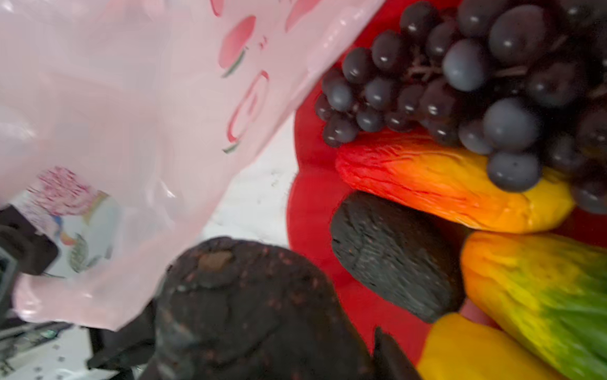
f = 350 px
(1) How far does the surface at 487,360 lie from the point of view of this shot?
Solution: 15.5 centimetres.
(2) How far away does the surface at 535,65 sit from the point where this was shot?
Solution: 12.1 centimetres.
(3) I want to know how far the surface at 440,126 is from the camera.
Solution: 15.6 centimetres.
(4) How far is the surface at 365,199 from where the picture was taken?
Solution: 21.4 centimetres.
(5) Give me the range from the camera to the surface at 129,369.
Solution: 43.9 centimetres.
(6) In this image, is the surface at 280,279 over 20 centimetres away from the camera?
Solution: No.
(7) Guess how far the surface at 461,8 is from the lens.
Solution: 13.2 centimetres.
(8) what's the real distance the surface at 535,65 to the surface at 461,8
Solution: 3.3 centimetres.
